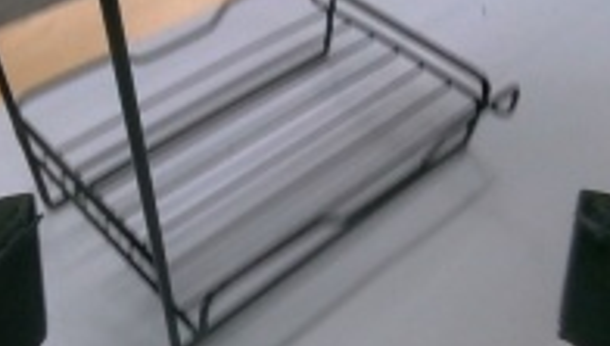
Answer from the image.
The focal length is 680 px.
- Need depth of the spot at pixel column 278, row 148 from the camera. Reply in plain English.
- In camera coordinates, the spot at pixel column 278, row 148 has a depth of 36.7 cm.
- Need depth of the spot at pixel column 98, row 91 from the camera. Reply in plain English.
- In camera coordinates, the spot at pixel column 98, row 91 has a depth of 38.7 cm.
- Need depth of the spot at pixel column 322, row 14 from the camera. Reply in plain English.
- In camera coordinates, the spot at pixel column 322, row 14 has a depth of 45.4 cm.
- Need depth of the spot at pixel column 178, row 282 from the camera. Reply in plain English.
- In camera coordinates, the spot at pixel column 178, row 282 has a depth of 30.1 cm.
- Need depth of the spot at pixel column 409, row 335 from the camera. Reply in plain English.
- In camera coordinates, the spot at pixel column 409, row 335 has a depth of 29.4 cm.
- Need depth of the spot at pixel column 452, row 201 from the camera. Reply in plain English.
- In camera coordinates, the spot at pixel column 452, row 201 has a depth of 34.8 cm.
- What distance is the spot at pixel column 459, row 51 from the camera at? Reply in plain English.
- The distance between the lens and the spot at pixel column 459, row 51 is 43.5 cm.
